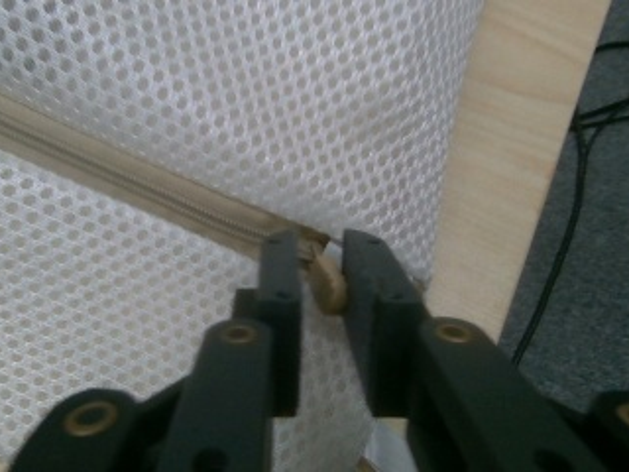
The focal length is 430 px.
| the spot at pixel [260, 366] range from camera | 0.062 metres |
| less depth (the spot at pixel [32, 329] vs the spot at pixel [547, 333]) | The spot at pixel [32, 329] |
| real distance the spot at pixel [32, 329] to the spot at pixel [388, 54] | 0.113 metres |
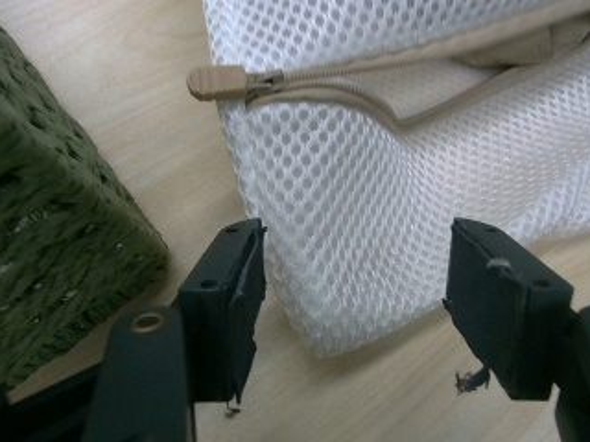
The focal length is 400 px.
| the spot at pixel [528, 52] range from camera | 0.147 metres |
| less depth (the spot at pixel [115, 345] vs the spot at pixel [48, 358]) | The spot at pixel [115, 345] |
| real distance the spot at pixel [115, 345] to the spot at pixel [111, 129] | 0.120 metres |
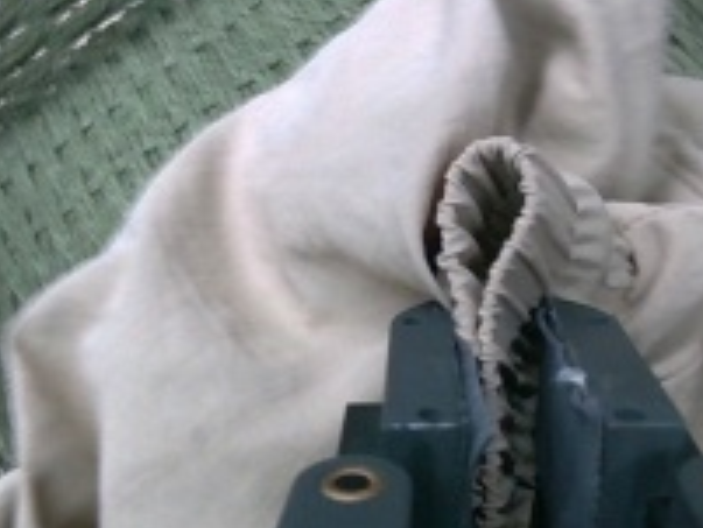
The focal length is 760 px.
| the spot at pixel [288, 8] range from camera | 0.274 metres |
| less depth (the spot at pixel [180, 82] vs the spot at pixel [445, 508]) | The spot at pixel [445, 508] |
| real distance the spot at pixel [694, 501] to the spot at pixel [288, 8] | 0.244 metres |
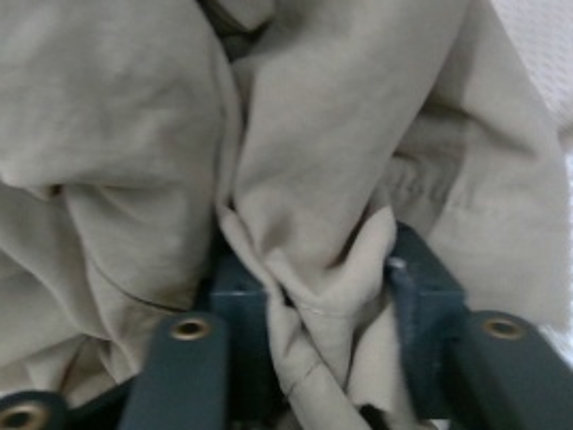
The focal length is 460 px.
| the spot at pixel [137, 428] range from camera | 0.052 metres |
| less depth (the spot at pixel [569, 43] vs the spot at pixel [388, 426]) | The spot at pixel [388, 426] |
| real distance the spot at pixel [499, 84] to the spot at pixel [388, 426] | 0.070 metres |
